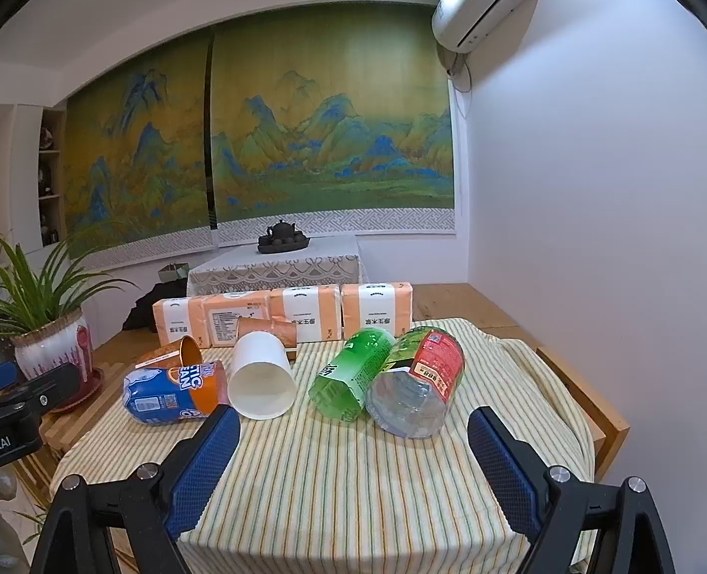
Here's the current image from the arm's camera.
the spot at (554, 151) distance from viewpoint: 87.9 centimeters
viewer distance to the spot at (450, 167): 173.4 centimeters
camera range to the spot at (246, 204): 177.5 centimeters
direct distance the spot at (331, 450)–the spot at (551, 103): 127.9 centimeters
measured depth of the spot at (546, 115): 86.6 centimeters
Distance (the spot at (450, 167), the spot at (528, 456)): 192.2 centimeters
